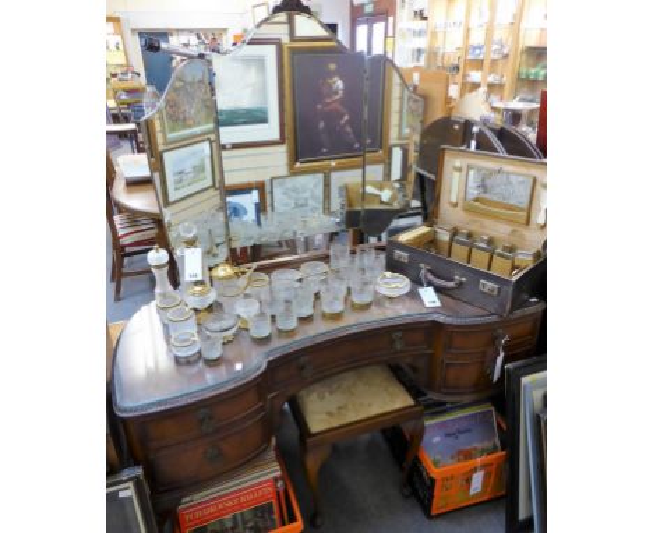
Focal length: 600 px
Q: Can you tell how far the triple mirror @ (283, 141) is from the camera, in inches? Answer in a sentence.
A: The triple mirror @ (283, 141) sits 72.0 in from the camera.
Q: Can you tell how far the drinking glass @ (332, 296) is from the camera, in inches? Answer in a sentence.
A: The drinking glass @ (332, 296) sits 69.2 in from the camera.
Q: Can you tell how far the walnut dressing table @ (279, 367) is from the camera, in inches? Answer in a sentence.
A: The walnut dressing table @ (279, 367) sits 64.3 in from the camera.
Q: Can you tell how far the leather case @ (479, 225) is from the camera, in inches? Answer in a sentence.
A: The leather case @ (479, 225) sits 77.4 in from the camera.
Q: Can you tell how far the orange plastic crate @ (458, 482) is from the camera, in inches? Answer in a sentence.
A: The orange plastic crate @ (458, 482) sits 78.0 in from the camera.
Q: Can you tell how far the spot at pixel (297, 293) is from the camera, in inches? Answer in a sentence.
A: The spot at pixel (297, 293) sits 68.5 in from the camera.
